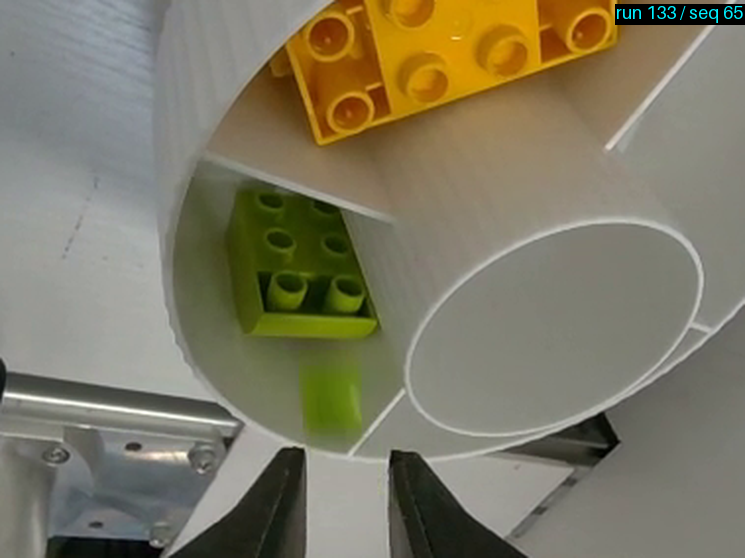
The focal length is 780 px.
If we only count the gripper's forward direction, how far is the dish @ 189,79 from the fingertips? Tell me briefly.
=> 5.0 cm from the fingertips.
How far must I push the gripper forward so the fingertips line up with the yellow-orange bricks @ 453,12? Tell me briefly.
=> 5.7 cm along the approach axis.
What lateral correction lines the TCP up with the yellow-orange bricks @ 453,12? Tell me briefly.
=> 2.0 cm to the right, more or less.
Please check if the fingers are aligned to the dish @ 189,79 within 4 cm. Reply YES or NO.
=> NO.
